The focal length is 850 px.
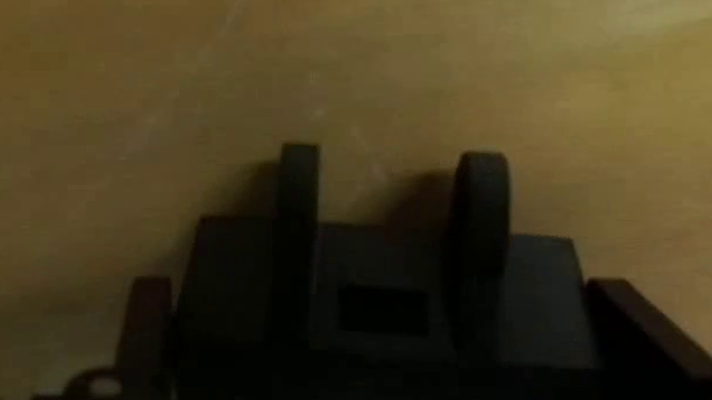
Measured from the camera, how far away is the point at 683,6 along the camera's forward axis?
16.0 cm

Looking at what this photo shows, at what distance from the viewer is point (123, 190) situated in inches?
6.94

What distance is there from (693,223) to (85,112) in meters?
0.125

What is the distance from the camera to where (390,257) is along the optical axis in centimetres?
15.7

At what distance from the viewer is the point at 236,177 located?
17.6 centimetres

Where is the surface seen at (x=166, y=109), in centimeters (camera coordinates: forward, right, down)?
(16.7, -3.8, -1.8)

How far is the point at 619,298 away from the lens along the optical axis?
15.8cm

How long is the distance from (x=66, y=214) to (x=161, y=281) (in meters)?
0.042

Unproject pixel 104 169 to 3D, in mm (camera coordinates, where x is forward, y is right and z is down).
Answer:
(173, -53, -6)

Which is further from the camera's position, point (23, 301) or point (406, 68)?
point (23, 301)

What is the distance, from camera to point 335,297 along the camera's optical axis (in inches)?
5.81

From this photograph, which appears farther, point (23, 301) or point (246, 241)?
point (23, 301)

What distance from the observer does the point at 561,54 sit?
0.539 feet

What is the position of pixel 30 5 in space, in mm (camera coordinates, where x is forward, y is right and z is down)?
(154, -61, -37)

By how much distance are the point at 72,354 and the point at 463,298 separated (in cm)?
10.4

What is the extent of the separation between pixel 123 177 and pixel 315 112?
43 mm

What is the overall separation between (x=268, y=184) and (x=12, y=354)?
0.081 m

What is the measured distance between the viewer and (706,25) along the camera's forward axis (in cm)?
16.3

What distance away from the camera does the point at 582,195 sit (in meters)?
0.181

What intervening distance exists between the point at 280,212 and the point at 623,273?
0.084m

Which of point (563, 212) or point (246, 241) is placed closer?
point (246, 241)
